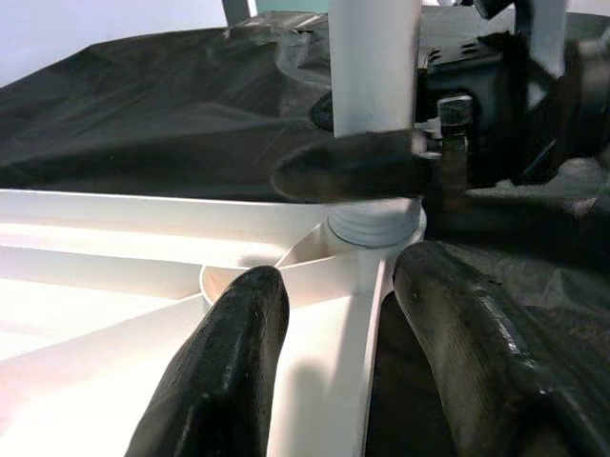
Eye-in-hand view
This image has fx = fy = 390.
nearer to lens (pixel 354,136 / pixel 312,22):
pixel 354,136
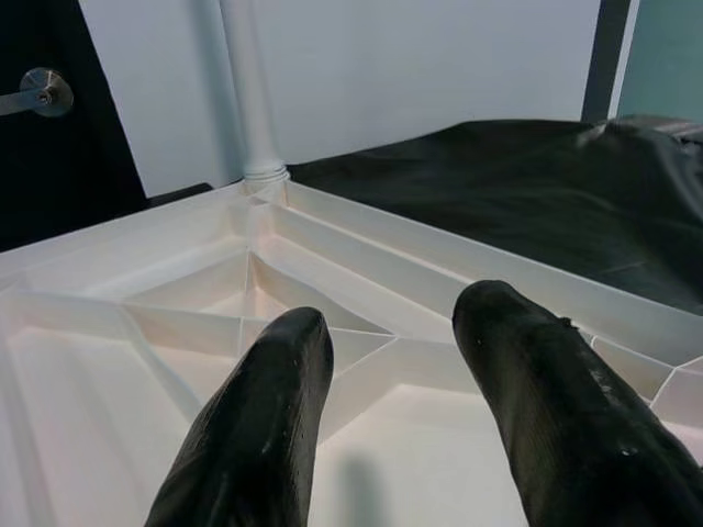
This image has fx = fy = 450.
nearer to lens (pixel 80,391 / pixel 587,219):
pixel 80,391
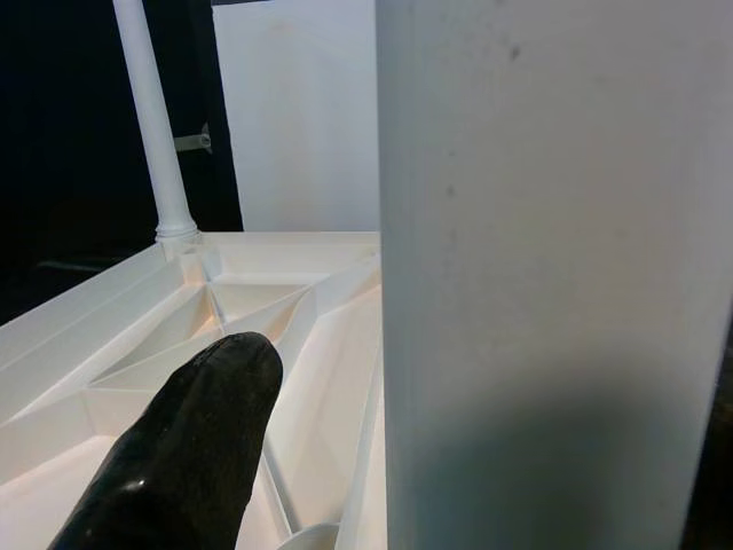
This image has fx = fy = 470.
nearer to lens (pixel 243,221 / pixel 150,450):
pixel 150,450
